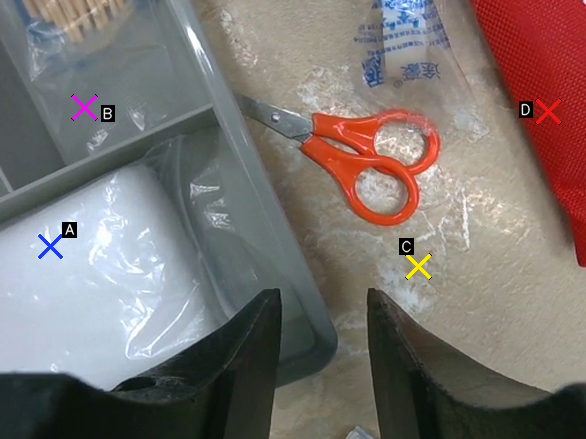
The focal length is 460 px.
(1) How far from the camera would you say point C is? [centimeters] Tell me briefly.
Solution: Point C sits about 17.1 cm away.
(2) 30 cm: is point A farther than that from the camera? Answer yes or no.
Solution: No
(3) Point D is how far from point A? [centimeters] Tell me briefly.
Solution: Close to 16.7 cm.
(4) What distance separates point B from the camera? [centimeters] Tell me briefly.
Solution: Point B sits about 17.1 cm away.
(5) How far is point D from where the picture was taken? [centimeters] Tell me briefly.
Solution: It's roughly 14.4 cm from the lens.
